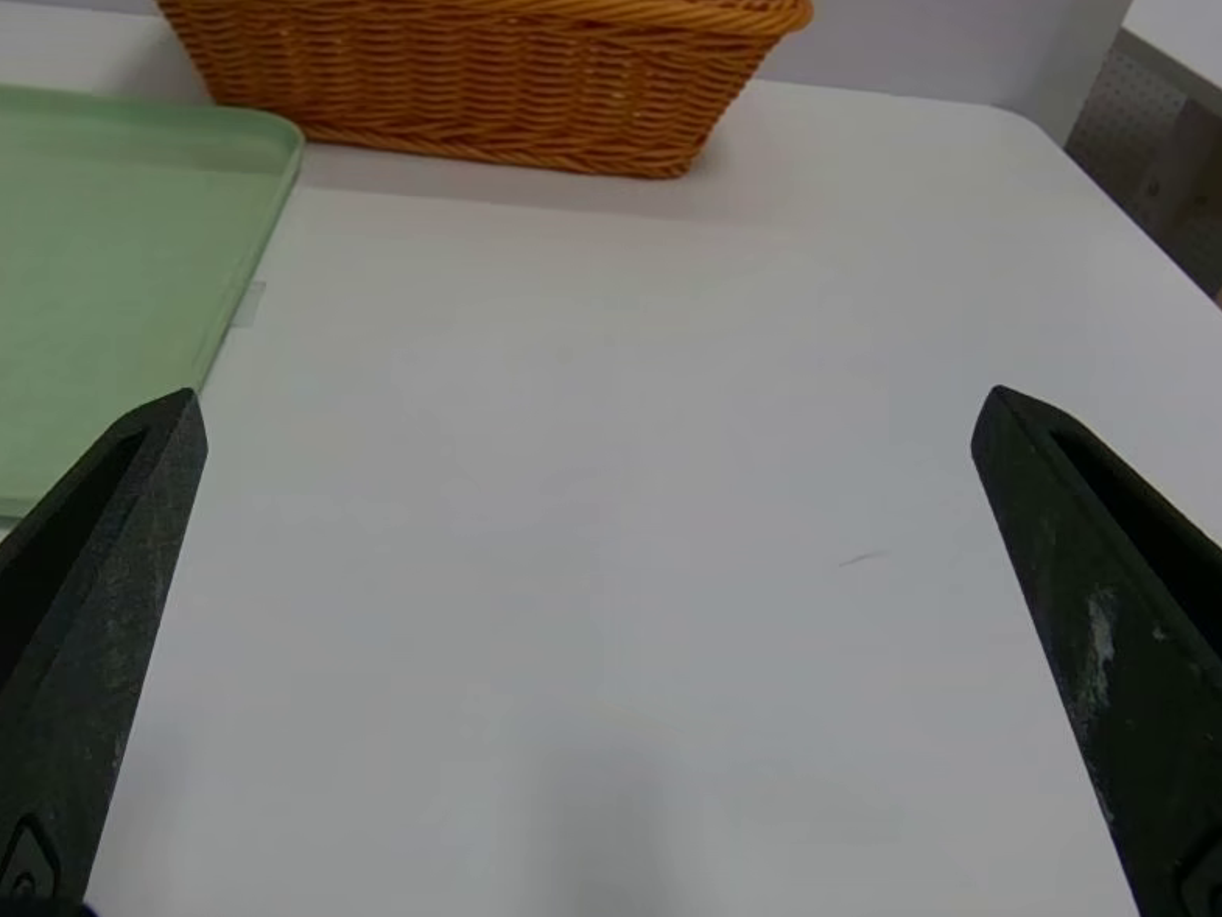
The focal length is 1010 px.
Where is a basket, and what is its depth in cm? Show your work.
Position in the image: (410, 58)
Endpoints: (179, 37), (780, 37)
Span in pixels = 780 - 179 = 601 px
Physical span ~ 25.1 cm
Distance from the camera = focal length * physical span / span in pixels = 1010 * 25.1 / 601 = 42.2 cm
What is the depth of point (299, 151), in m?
0.430
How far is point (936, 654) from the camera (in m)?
0.259
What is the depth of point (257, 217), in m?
0.398
